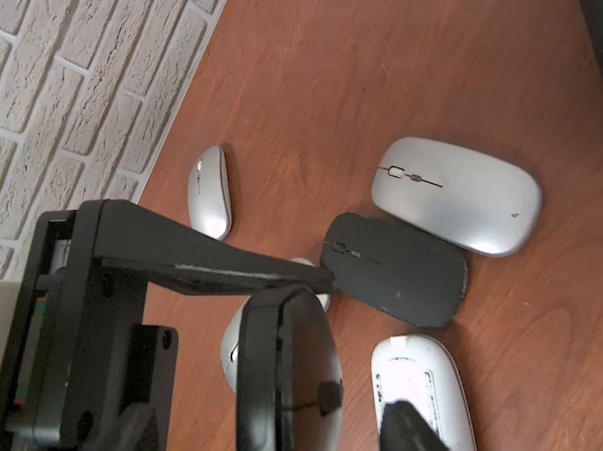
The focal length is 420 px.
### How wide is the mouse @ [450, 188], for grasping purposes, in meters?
0.058 meters wide.

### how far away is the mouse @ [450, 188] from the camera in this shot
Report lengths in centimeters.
Somewhere near 27.5 centimeters.

